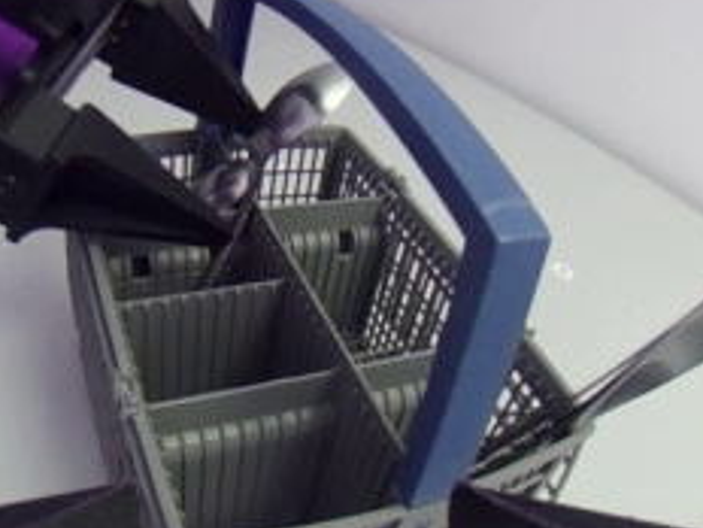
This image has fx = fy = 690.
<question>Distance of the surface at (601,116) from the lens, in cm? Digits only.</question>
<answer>74.9</answer>
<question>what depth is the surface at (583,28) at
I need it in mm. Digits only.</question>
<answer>727</answer>
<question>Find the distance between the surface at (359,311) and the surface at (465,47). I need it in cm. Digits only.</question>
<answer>59.1</answer>
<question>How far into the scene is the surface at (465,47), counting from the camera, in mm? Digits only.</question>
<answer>850</answer>
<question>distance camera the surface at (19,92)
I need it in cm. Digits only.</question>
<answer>20.7</answer>
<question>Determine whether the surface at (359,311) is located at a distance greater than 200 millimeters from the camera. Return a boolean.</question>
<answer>true</answer>
